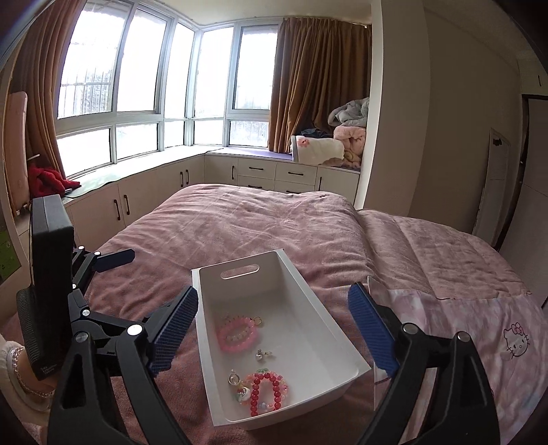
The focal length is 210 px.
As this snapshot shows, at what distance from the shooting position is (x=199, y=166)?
1.842 m

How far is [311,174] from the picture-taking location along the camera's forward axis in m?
1.758

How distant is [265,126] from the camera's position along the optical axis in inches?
88.72

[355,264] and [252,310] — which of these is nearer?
[252,310]

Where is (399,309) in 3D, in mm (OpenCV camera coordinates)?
(277, 182, 380)

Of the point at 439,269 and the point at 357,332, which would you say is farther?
the point at 439,269

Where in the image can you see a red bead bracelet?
[265, 390]

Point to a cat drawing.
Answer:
(517, 344)

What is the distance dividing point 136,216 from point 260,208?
90.7cm

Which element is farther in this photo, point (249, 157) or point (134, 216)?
point (249, 157)

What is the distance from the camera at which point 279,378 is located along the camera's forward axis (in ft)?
0.871

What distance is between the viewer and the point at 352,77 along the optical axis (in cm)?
171.2

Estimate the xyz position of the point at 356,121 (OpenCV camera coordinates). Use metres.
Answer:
(0.708, -0.911, 1.546)

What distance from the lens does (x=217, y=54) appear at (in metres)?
1.905

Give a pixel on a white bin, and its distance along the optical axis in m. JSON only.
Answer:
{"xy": [308, 329], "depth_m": 0.320}

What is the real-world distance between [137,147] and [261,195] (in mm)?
1682

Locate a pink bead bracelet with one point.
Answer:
[237,334]

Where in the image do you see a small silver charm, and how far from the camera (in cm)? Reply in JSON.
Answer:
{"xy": [262, 355], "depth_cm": 31.3}

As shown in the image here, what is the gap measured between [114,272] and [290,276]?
456 millimetres

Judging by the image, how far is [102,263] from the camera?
173 mm

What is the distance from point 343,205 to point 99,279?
0.864m

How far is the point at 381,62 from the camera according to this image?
3.242ft
